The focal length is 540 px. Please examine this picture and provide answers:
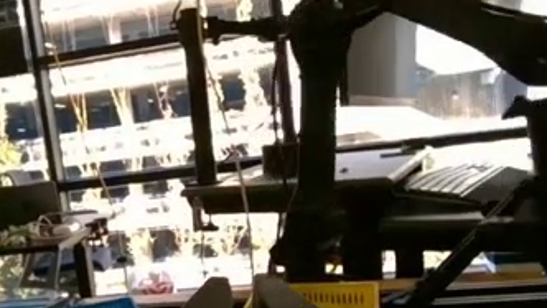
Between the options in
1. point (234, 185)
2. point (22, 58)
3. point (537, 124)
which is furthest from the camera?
point (22, 58)

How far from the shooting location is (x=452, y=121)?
328.0 cm

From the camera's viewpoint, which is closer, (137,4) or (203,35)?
(203,35)

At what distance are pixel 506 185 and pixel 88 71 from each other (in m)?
2.644

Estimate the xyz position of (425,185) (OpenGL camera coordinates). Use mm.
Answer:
(303, -68, -1162)

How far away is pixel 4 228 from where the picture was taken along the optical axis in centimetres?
221.8

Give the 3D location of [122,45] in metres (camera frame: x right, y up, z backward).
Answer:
(-0.909, 0.653, -3.172)

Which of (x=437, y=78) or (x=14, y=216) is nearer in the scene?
(x=14, y=216)

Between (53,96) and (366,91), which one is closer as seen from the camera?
(366,91)

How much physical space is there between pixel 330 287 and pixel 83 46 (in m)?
2.886

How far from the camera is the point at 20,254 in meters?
1.887

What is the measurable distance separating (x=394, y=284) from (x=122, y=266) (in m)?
2.684

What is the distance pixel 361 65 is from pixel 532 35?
16.40 inches

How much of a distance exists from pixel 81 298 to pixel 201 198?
139.4 cm

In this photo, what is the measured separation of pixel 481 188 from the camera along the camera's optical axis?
3.658 ft

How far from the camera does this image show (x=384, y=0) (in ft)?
2.133

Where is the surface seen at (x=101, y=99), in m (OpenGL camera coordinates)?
(-1.057, 0.337, -3.190)

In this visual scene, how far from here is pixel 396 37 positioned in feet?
4.111

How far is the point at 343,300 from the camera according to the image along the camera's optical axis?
683 millimetres

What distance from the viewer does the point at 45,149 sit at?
3.192m

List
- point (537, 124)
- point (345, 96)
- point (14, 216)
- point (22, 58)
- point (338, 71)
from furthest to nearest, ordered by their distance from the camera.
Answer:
point (22, 58) → point (14, 216) → point (345, 96) → point (338, 71) → point (537, 124)

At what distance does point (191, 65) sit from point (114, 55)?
7.144ft

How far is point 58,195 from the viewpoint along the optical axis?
234.9 cm
